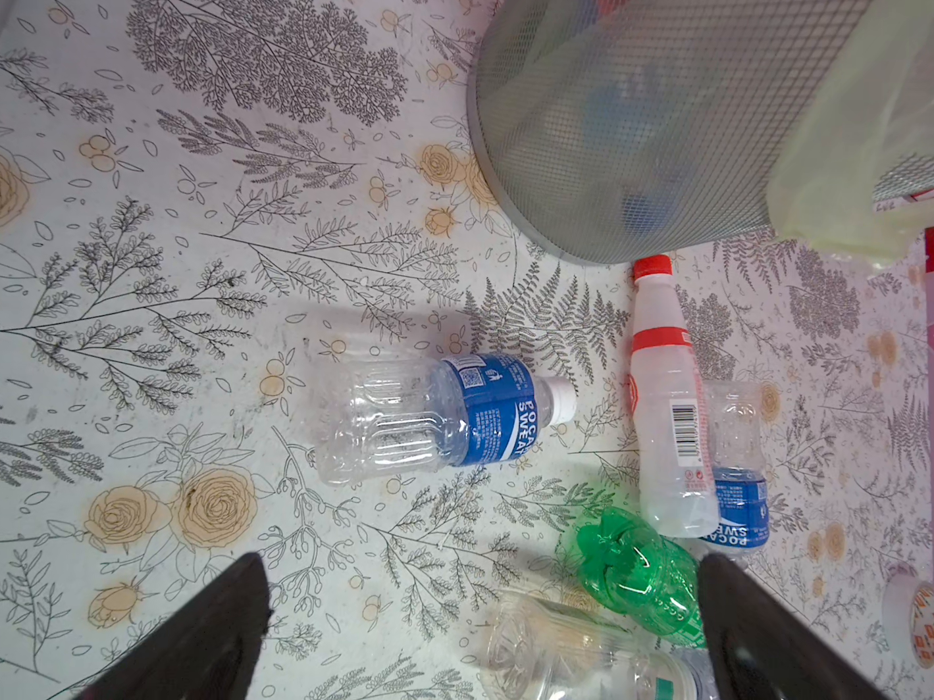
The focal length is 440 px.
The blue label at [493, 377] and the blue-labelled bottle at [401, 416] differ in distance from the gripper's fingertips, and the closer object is the blue label.
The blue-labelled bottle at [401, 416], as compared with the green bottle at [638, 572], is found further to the left in the image.
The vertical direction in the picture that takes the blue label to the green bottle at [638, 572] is down.
